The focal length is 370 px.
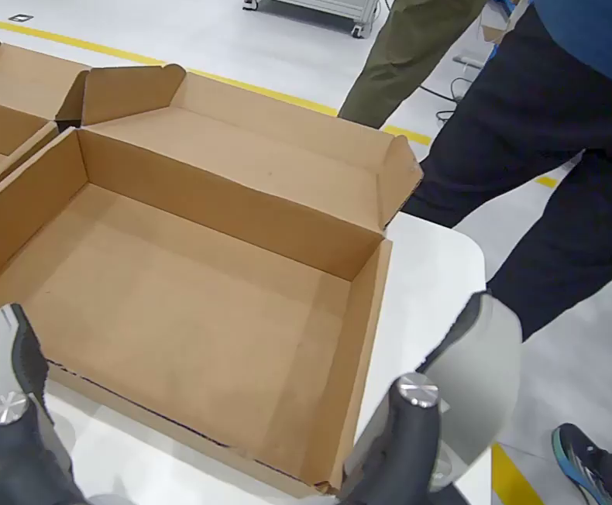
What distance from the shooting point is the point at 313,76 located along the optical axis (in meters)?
2.19

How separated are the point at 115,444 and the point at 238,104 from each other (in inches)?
18.34

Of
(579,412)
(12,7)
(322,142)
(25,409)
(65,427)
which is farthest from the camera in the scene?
(12,7)

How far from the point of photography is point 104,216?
362 mm

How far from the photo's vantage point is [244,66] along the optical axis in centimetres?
208.3

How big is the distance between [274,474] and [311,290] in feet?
0.61

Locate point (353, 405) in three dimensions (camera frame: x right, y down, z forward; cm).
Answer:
(2.9, 9.7, 23.9)

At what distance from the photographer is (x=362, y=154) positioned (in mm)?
527

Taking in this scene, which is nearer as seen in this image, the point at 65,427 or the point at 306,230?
the point at 65,427

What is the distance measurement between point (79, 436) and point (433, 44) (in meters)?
1.04

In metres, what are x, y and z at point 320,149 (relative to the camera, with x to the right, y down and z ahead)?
(0.015, -0.141, 0.524)

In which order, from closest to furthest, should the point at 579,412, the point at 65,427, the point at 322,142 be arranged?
1. the point at 65,427
2. the point at 322,142
3. the point at 579,412

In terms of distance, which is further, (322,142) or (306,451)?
(322,142)

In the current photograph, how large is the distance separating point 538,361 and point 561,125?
82.1 centimetres

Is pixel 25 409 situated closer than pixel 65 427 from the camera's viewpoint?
Yes

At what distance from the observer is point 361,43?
106.77 inches

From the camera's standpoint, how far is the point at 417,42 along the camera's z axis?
932 millimetres

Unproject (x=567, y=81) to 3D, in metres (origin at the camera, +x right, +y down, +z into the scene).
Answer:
(0.335, -0.220, 0.537)

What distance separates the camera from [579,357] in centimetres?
121.1

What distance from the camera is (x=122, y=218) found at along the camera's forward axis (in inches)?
14.47

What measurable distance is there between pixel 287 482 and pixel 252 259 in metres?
0.21

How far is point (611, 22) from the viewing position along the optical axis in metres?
0.47

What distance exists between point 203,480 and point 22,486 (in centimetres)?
22.0
